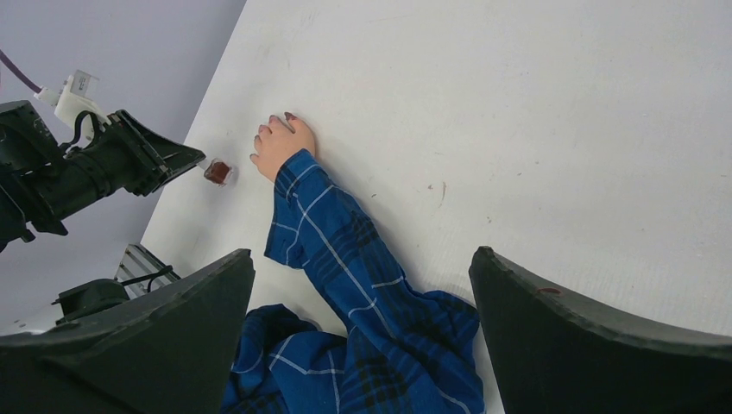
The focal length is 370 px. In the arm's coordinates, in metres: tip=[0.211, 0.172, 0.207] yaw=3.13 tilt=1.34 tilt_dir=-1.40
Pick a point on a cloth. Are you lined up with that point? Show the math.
Cloth: pixel (400, 368)
Spot straight below the gripper: (512, 308)
Gap right in the picture ≈ -0.073 m
Gap up in the picture ≈ -0.044 m
Picture right, in the arm's axes = (cos(yaw), sin(yaw)) = (cos(3.13), sin(3.13)) = (-1.000, 0.012)
Picture up, in the arm's axes = (-sin(yaw), cos(yaw)) = (-0.012, -1.000)
Move = gap right · picture right + gap up · picture up = -0.073 · (-1.000, 0.012) + (-0.044) · (-0.012, -1.000) = (0.074, 0.043) m
Target = tip + move = (0.211, 0.172) + (0.074, 0.043) = (0.285, 0.215) m
Length of the move = √(0.074² + 0.043²) = 0.086 m
Lined up (within 0.02 m)? 0.086 ≥ 0.02, so no
